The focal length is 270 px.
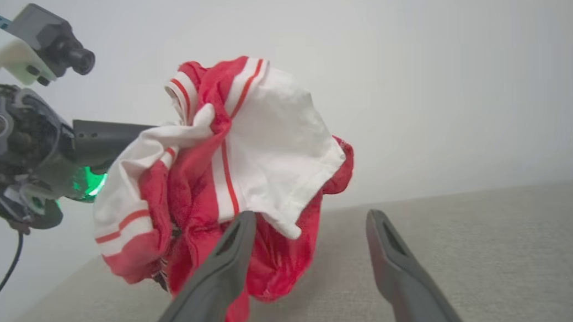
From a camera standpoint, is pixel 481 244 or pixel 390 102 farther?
pixel 390 102

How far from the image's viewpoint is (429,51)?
1.504 ft

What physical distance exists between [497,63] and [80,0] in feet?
2.626

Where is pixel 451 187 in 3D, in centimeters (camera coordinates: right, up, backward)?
(33.8, -5.4, -53.8)

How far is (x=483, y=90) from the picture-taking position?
1.501 ft

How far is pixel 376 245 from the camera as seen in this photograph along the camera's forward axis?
0.297ft

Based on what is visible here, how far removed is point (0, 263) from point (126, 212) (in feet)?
3.314

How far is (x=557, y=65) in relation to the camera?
0.410 m

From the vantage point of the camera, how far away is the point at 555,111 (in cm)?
43.6

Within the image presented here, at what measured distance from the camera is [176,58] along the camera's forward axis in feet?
1.910

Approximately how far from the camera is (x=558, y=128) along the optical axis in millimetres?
444

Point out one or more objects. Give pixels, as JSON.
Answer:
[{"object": "garment", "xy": [272, 149]}]

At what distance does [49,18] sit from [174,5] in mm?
387

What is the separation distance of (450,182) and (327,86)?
0.315 m

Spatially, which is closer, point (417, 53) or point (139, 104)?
point (417, 53)

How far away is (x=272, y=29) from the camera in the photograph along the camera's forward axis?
1.685 feet

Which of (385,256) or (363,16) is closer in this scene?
(385,256)

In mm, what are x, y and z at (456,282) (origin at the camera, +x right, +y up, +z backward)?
(151, -108, -228)
